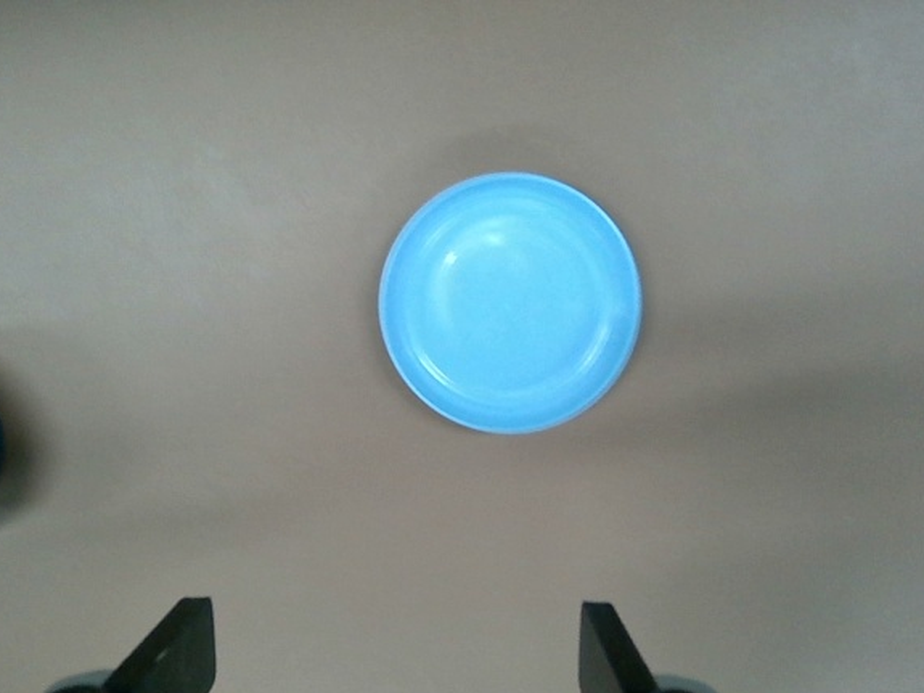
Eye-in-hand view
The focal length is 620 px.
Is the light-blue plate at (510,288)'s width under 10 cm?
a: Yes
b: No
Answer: b
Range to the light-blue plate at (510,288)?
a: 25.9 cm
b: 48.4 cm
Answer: b
